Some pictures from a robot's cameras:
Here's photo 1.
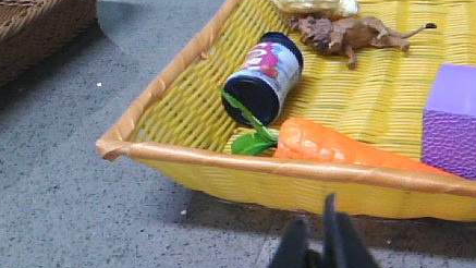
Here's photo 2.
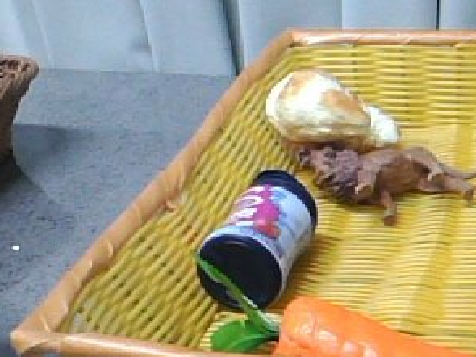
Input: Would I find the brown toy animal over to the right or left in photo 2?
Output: right
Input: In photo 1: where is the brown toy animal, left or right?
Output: right
